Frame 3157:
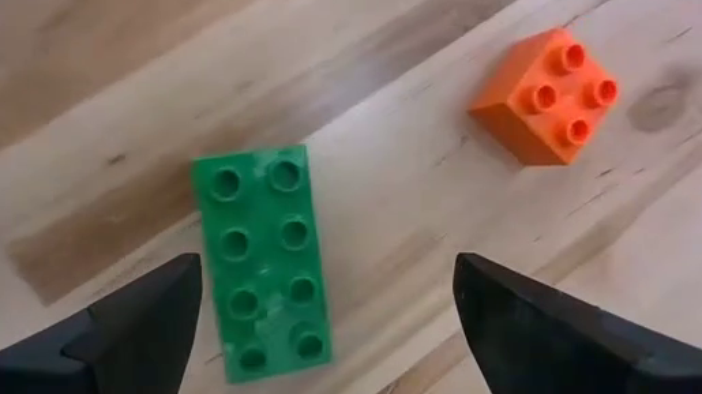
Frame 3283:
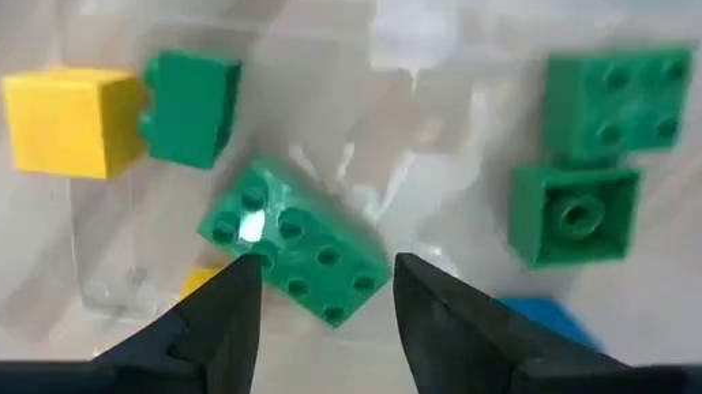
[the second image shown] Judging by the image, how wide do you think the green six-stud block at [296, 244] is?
About 0.058 metres across.
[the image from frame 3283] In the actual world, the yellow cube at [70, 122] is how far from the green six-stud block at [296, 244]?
0.075 metres
